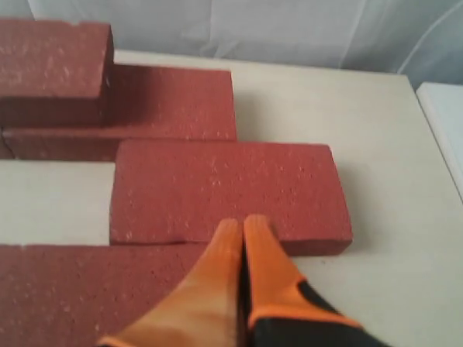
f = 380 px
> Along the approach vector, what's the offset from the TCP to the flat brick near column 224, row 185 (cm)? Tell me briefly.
Looks like 24.6 centimeters.
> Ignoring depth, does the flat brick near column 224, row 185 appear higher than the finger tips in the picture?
Yes.
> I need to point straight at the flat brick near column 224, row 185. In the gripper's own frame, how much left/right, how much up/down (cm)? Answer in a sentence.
It's 2.0 centimeters left and 10.2 centimeters down.
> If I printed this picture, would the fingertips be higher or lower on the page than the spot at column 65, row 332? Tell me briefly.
The fingertips are higher in the picture.
